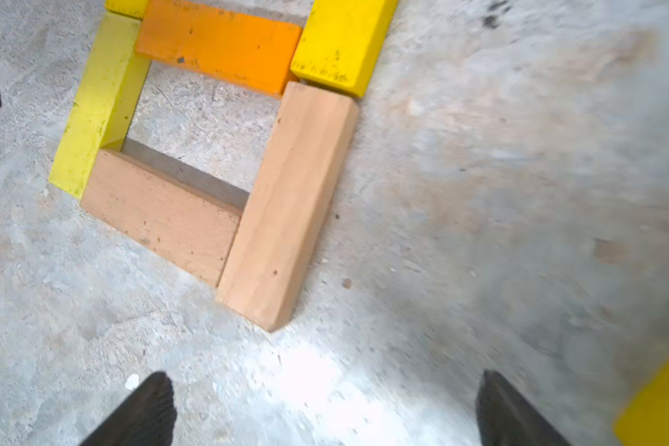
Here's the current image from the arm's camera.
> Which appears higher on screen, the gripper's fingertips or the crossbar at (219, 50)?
The crossbar at (219, 50).
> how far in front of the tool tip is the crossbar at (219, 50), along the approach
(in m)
Around 0.116 meters.
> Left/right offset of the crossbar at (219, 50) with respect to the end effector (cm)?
4.7 centimeters left.
